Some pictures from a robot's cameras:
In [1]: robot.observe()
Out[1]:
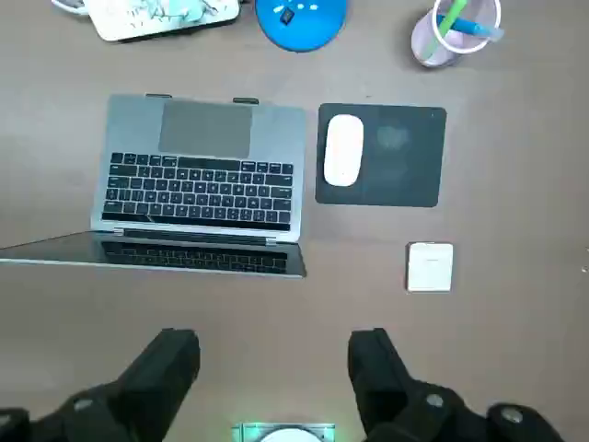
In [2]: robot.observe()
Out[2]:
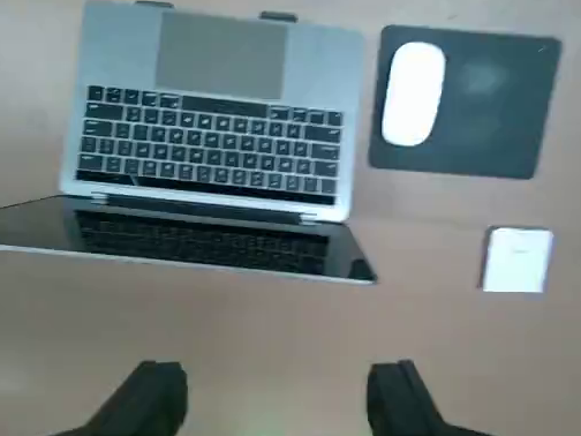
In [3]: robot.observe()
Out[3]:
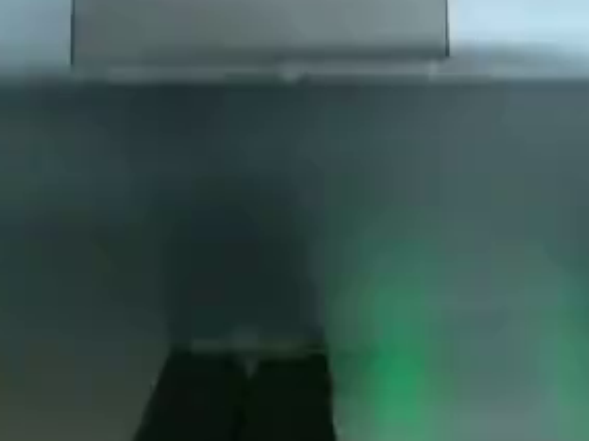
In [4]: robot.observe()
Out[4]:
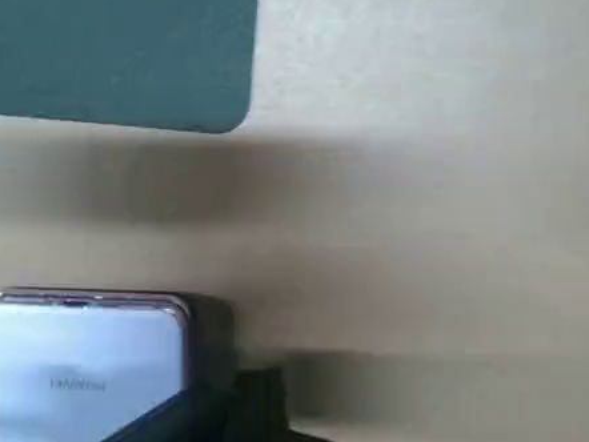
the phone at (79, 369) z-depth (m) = 0.167
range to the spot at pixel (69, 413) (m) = 0.170
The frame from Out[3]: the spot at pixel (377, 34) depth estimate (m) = 0.282
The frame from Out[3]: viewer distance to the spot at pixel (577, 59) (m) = 0.281
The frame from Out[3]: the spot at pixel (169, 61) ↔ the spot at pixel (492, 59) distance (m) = 0.115
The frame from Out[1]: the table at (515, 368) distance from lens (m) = 0.659
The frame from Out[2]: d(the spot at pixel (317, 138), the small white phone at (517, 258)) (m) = 0.301
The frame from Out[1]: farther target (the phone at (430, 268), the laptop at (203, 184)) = phone
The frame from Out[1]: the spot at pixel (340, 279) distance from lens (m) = 0.628
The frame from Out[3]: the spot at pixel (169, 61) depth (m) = 0.284
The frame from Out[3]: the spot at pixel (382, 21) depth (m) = 0.282
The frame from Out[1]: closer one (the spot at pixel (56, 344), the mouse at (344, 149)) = mouse at (344, 149)
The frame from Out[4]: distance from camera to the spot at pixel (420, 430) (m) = 0.195
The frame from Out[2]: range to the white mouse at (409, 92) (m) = 0.498
